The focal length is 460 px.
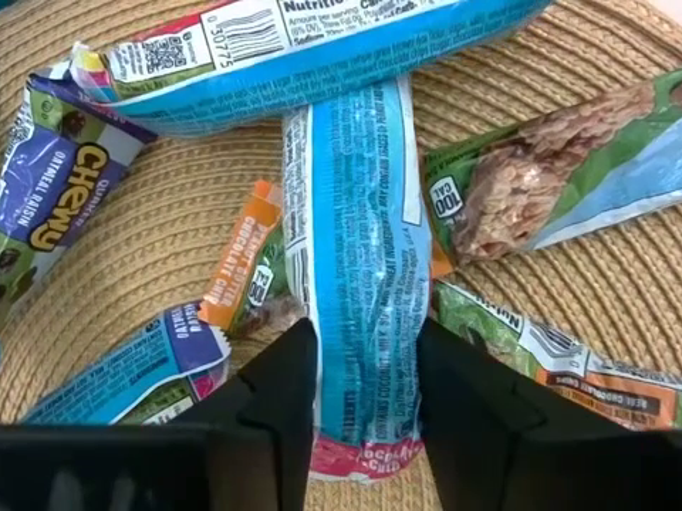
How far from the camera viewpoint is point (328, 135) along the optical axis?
107 mm

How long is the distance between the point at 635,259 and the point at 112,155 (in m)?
0.153

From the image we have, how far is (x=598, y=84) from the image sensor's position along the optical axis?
134 mm

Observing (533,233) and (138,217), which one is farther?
(138,217)

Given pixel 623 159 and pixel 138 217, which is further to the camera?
pixel 138 217

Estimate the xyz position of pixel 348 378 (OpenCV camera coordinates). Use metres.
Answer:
(0.001, 0.025, 0.093)

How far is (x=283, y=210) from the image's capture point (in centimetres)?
11.2

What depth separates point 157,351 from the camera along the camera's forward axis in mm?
125

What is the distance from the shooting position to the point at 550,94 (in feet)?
0.441

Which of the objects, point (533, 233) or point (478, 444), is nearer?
point (478, 444)

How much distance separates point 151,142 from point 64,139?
33mm

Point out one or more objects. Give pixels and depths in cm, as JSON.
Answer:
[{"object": "blue-and-white bar", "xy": [357, 270], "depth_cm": 9.7}]

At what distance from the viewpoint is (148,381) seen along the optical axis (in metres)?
0.123

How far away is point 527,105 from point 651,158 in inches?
1.52

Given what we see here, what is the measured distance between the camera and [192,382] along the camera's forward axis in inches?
4.88

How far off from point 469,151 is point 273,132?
62mm

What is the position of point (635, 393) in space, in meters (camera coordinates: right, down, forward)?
(0.076, 0.036, 0.120)

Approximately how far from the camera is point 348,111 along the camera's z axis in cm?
10.8
